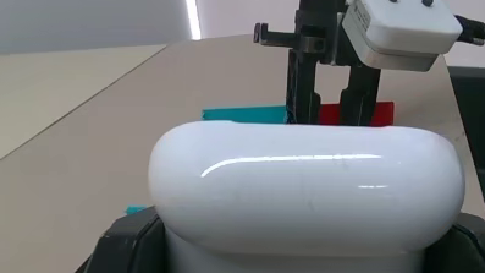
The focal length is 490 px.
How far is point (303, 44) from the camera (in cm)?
27.1
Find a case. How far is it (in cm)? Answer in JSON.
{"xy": [307, 238], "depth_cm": 7.6}
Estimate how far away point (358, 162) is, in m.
0.07
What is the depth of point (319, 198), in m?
0.07
